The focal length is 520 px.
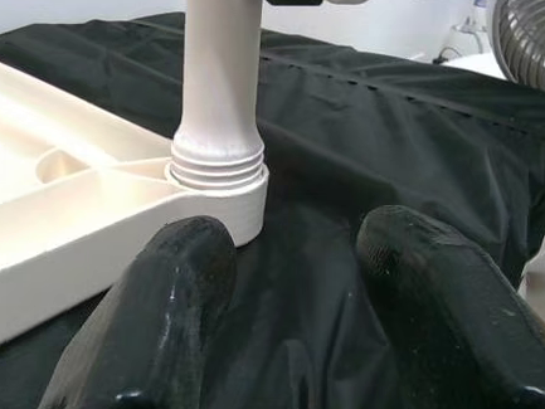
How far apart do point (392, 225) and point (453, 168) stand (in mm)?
268

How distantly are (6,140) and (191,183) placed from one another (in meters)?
0.164

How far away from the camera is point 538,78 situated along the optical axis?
571 millimetres

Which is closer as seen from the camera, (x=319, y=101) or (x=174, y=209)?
(x=174, y=209)

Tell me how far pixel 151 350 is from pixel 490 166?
33.2cm

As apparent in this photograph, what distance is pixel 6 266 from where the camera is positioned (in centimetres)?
19.3

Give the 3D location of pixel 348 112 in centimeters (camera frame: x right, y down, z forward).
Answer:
(6.2, -7.6, 42.4)

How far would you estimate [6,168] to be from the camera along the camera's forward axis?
30.6cm

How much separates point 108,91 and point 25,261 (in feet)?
0.947

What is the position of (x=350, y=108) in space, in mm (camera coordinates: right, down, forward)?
(66, -81, 433)

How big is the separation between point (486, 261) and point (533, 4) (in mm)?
552

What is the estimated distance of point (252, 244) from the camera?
0.260 meters

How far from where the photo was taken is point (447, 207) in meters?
0.292

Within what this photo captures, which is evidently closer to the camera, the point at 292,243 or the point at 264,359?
the point at 264,359

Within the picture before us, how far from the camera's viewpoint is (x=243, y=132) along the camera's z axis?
26.0cm

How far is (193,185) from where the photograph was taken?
250 mm

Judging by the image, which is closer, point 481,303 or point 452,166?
point 481,303

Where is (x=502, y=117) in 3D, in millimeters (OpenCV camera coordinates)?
(190, -72, 427)

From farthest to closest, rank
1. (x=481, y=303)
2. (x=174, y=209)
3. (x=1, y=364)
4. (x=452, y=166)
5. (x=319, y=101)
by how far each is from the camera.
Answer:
(x=319, y=101) → (x=452, y=166) → (x=174, y=209) → (x=1, y=364) → (x=481, y=303)

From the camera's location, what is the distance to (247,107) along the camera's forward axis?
0.258 m

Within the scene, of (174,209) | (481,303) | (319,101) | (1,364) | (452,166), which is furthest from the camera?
(319,101)

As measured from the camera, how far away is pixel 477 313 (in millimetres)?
63

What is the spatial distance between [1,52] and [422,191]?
0.474m
